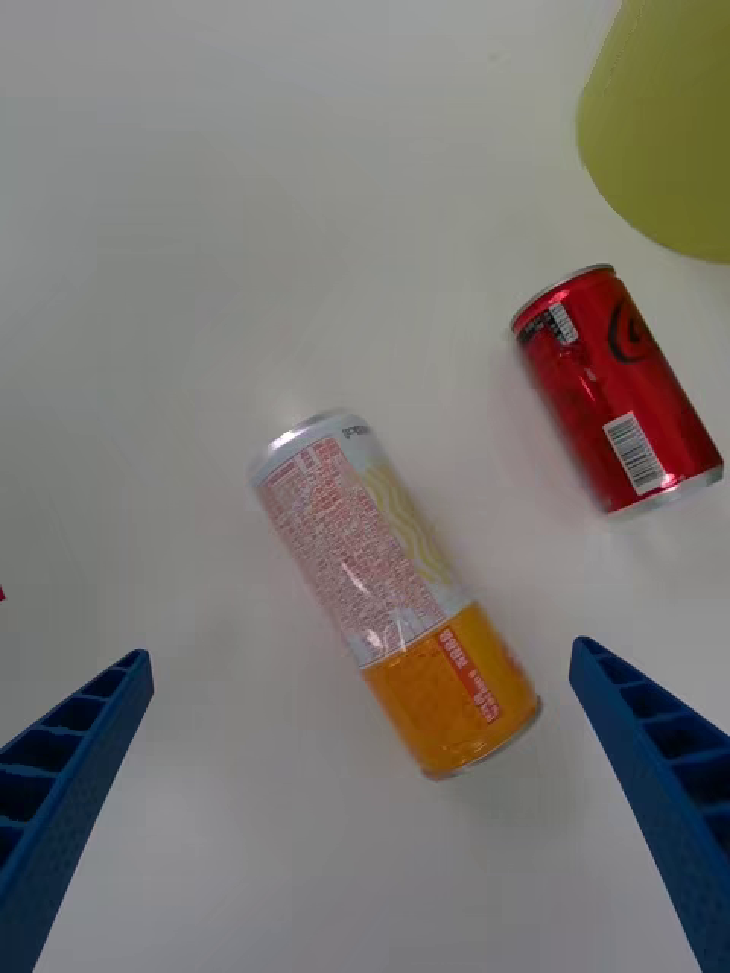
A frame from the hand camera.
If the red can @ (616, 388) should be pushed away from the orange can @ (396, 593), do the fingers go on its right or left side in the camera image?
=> left
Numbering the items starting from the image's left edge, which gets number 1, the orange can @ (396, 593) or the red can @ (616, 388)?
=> the orange can
